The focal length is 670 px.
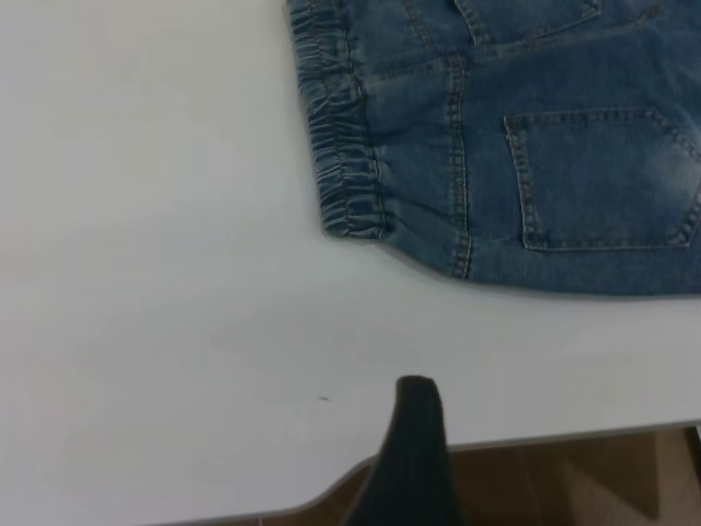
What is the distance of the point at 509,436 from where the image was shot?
0.385 meters

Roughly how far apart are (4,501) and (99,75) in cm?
32.1

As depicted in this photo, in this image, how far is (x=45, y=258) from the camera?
0.438 metres

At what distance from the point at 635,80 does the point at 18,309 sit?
1.521 ft

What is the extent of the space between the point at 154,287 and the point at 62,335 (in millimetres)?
60

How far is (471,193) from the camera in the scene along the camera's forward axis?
459 millimetres

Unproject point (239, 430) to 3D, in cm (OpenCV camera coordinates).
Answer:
(-6.8, 9.1, 38.4)

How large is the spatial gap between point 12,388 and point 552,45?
17.39 inches

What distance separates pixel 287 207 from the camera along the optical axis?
46.6 cm

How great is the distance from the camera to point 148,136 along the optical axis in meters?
0.494

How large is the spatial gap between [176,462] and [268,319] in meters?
0.100

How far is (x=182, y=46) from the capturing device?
544 millimetres

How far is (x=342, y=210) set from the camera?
0.444 metres

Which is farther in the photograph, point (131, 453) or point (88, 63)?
point (88, 63)

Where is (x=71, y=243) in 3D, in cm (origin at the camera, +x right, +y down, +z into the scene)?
(-18.8, -1.8, 44.5)

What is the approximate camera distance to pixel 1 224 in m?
0.450

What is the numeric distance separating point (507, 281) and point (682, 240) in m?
0.129

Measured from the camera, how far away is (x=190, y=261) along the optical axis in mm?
442

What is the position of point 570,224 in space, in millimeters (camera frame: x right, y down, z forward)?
(144, -32, 457)
